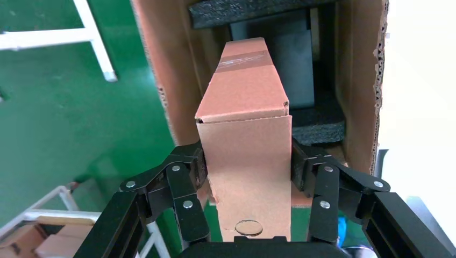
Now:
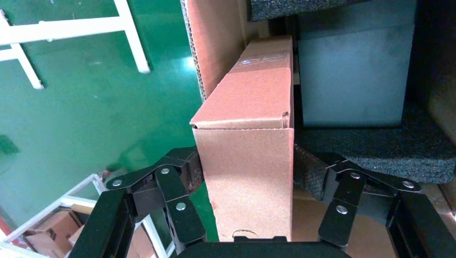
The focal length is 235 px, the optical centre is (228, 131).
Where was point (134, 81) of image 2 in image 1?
[101, 90]
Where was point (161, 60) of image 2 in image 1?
[127, 68]
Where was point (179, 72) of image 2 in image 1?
[146, 80]
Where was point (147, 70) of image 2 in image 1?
[114, 78]
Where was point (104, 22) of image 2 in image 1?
[69, 33]
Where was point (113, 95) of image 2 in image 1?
[80, 104]
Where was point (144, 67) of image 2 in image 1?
[111, 75]
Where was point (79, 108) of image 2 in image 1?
[44, 119]
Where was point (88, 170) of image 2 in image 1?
[54, 182]
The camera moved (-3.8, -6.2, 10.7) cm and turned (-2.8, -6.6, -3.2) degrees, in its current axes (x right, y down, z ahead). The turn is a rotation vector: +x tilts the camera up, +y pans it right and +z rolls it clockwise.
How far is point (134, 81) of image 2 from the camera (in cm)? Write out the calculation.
Same point in image 1: (101, 90)
Lens distortion: small
With the camera's turn undone = (101, 90) rotated by (2.8, 6.6, 3.2) degrees = (136, 75)
Disparity in y = 75 - 81 = -6 px, too small to triangulate
Depth ≈ 118.7 cm
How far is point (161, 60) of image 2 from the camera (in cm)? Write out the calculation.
Same point in image 1: (127, 68)
Lens distortion: small
With the camera's turn undone = (127, 68) rotated by (2.8, 6.6, 3.2) degrees = (160, 54)
Disparity in y = 54 - 60 = -6 px, too small to triangulate
Depth ≈ 107.3 cm
